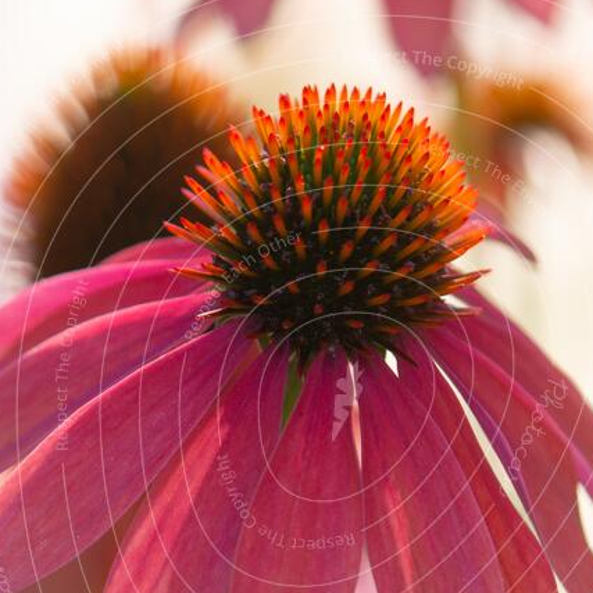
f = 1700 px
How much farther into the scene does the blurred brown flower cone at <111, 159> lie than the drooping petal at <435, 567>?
Around 1.2 inches
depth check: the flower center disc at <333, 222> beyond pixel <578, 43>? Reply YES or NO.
NO
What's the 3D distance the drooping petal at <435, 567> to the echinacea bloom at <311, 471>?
Around 0.6 inches
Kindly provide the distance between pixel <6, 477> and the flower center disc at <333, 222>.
Around 1.7 inches
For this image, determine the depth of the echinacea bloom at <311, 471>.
Around 6.8 inches
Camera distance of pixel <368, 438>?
Around 7.0 inches
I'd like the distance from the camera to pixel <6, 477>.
Around 6.9 inches
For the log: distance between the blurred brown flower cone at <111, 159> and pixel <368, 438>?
Around 2.0 inches
